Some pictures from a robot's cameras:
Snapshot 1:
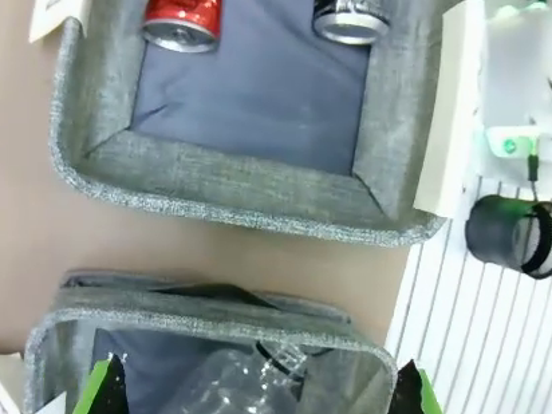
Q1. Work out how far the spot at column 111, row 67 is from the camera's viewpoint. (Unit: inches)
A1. 12 inches.

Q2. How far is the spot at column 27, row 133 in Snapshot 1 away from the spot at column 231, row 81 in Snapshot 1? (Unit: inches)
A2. 6 inches.

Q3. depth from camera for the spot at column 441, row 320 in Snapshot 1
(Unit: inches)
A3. 21 inches.

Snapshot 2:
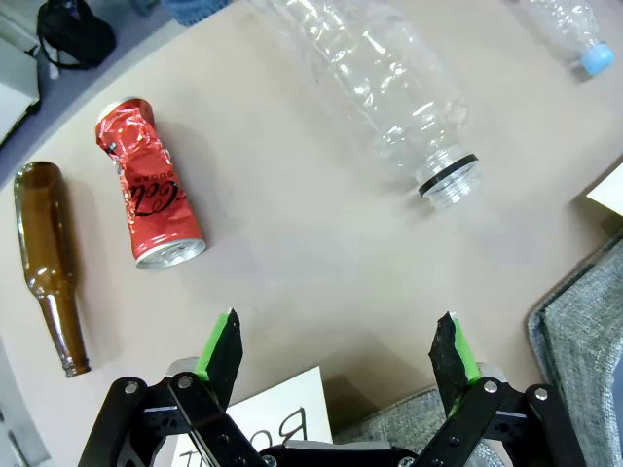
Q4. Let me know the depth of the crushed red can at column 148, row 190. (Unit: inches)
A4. 9 inches.

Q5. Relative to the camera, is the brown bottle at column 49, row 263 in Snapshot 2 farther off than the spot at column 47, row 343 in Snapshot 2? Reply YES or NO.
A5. NO.

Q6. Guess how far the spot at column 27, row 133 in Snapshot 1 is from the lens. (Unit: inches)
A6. 13 inches.

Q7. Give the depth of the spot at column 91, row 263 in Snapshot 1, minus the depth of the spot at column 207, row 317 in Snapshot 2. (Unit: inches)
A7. 3 inches.

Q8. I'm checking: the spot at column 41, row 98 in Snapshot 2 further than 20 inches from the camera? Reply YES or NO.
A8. YES.

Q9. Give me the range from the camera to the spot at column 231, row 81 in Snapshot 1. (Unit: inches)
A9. 13 inches.

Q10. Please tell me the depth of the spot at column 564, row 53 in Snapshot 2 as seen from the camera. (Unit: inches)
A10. 9 inches.

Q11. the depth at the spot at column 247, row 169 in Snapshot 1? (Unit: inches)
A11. 13 inches.

